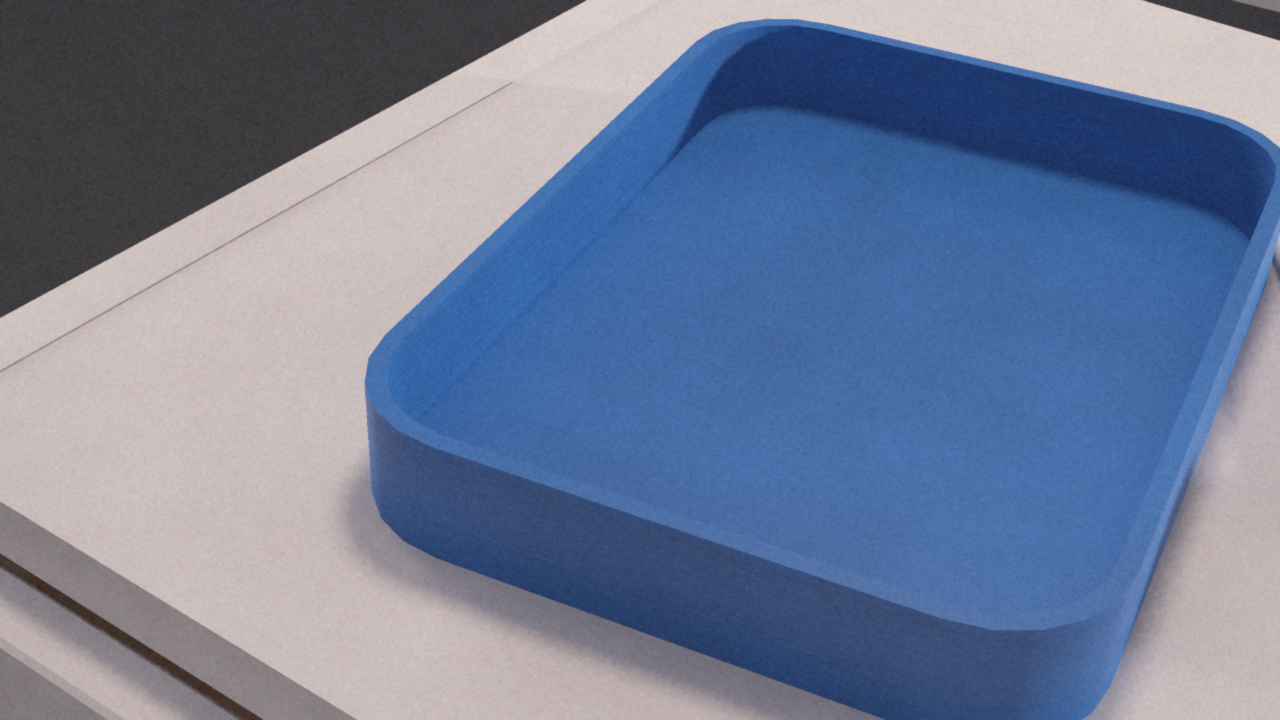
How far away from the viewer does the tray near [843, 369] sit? About 321 mm.
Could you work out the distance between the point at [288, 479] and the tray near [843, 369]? About 95 mm.
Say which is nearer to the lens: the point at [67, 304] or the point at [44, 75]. The point at [67, 304].
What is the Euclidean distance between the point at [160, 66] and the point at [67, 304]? About 2721 mm.
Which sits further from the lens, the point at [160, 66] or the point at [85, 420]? The point at [160, 66].
